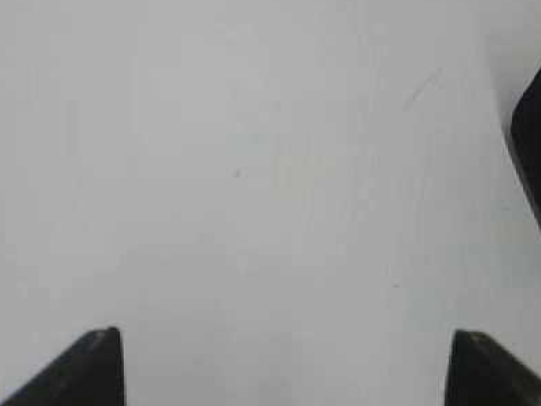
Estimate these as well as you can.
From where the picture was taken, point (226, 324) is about 39cm away.
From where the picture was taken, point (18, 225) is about 44cm away.
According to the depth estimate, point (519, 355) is 39cm from the camera.
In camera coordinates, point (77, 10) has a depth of 59cm.
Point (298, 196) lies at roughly 46cm from the camera.
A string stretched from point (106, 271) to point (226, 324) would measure 8cm.
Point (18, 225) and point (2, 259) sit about 3cm from each other.
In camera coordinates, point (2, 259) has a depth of 42cm.
